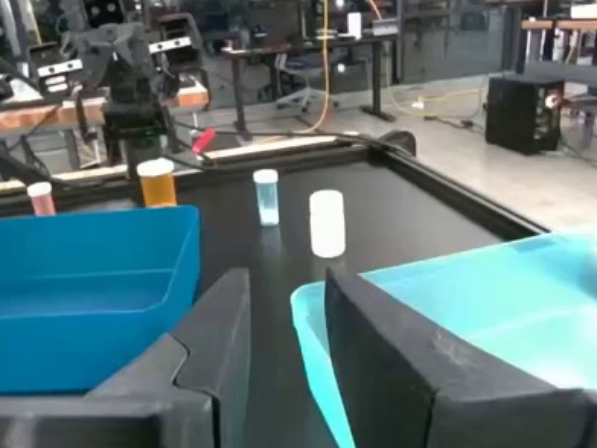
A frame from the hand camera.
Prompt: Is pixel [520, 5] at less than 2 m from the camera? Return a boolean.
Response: False

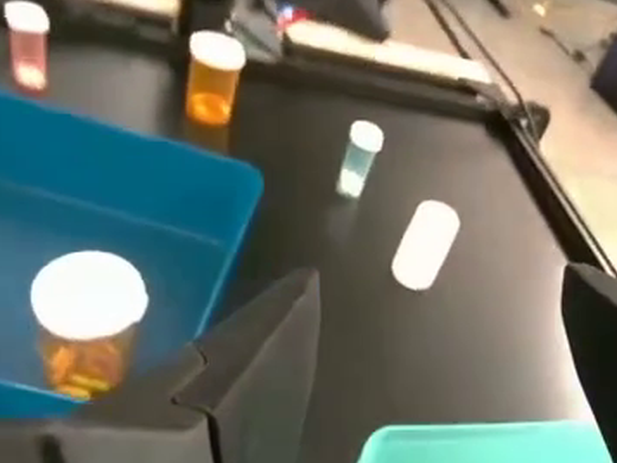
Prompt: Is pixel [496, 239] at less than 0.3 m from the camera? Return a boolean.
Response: False

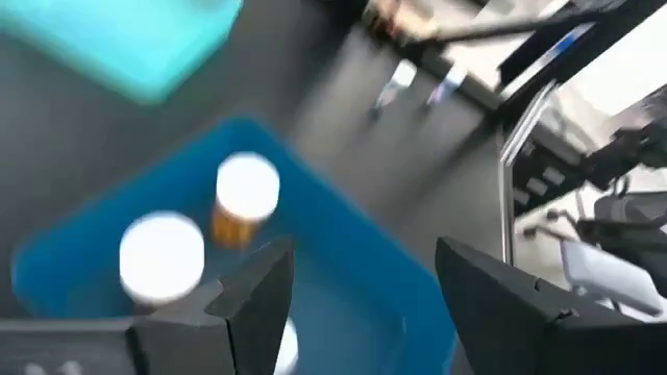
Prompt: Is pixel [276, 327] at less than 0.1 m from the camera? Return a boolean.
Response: True

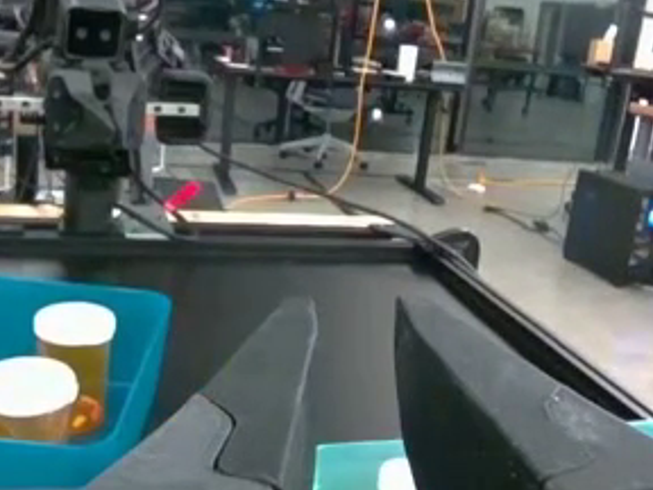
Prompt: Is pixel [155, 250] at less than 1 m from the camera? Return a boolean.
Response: True

